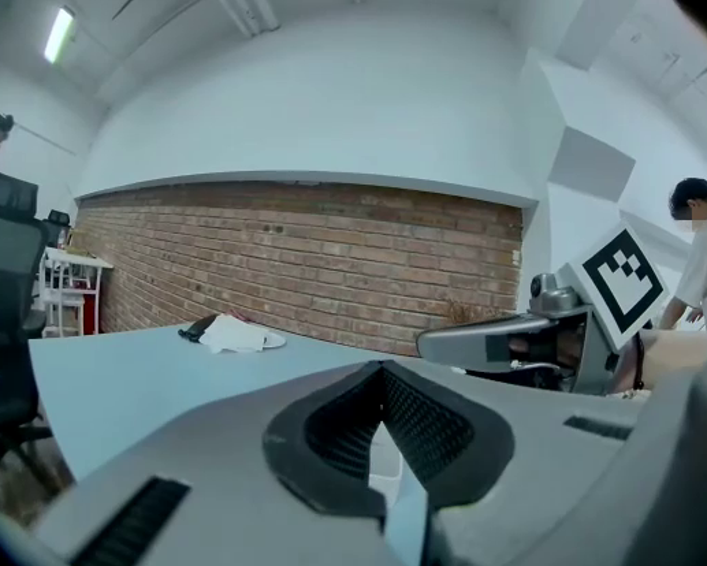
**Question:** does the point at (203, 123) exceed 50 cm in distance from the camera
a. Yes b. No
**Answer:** a

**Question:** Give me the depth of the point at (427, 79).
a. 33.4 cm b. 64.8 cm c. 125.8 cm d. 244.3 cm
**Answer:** b

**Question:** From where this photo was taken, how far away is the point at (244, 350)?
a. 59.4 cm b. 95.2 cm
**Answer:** a

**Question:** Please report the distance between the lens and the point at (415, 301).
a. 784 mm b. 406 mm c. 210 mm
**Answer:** a

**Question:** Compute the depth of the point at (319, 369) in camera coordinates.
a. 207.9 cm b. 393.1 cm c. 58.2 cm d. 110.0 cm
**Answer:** c

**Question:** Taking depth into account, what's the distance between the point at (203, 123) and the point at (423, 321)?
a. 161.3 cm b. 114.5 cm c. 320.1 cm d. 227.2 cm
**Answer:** a

